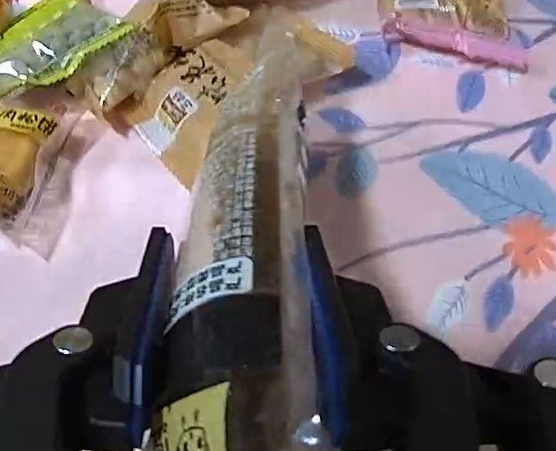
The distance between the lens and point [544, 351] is 17.5 cm.
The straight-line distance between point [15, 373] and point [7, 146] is 15.9 cm.
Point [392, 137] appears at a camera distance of 22.6 cm.
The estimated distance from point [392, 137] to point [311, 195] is 4.8 cm.
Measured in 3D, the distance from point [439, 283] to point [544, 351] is 5.2 cm.
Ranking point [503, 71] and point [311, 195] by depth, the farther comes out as point [503, 71].
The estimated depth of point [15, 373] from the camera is 7.2 cm.
